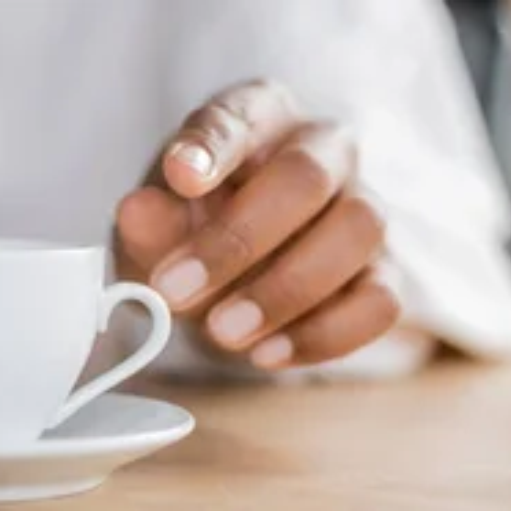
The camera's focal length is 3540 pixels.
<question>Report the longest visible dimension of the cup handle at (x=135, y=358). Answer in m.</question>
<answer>approximately 0.049 metres</answer>
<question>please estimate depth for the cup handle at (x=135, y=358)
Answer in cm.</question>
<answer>approximately 104.0 centimetres</answer>
